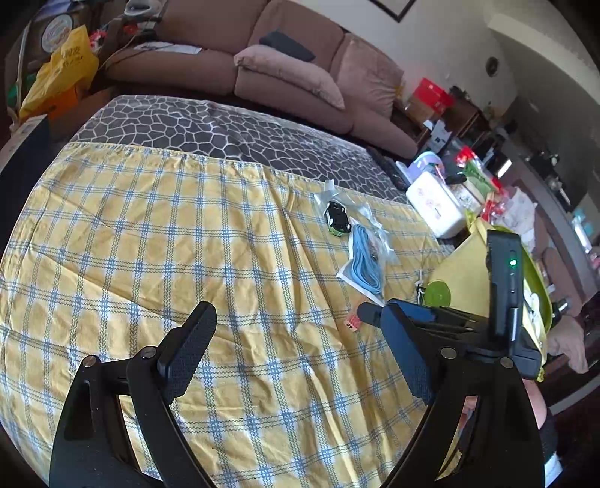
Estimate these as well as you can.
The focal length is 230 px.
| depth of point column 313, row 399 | 168 mm |
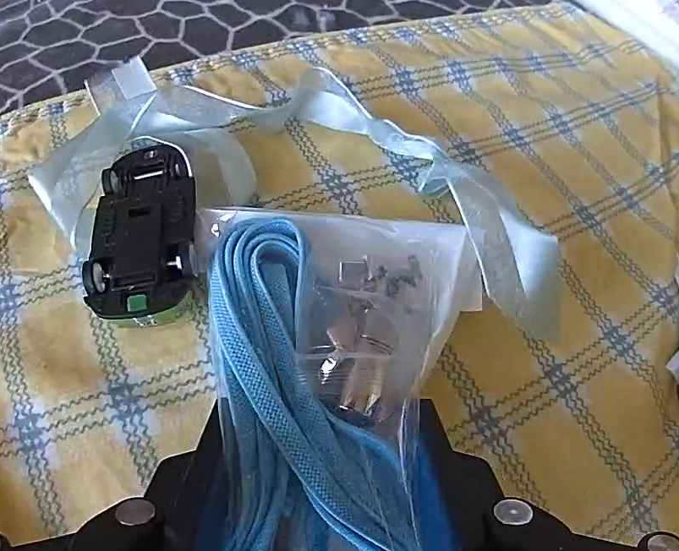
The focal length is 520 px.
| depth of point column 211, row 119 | 172 mm |
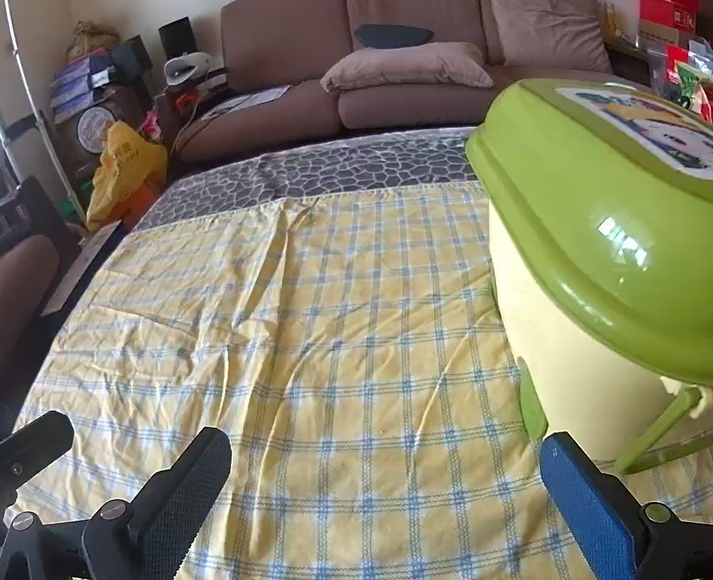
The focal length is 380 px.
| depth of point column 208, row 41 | 1520 mm |
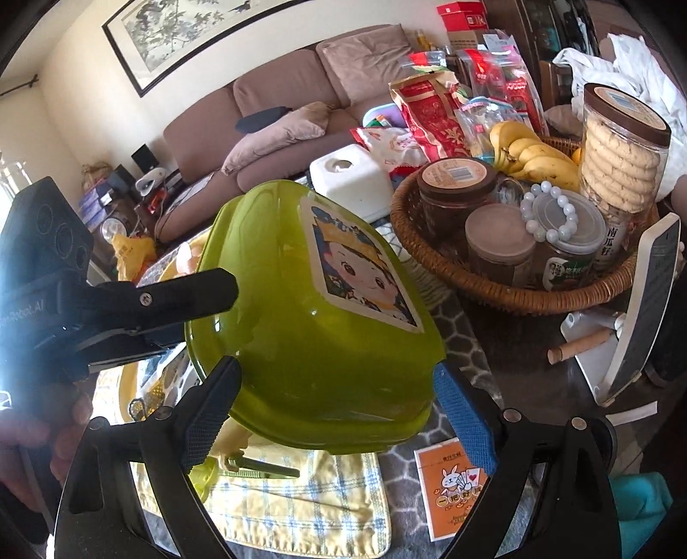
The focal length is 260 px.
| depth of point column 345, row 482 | 200 mm |
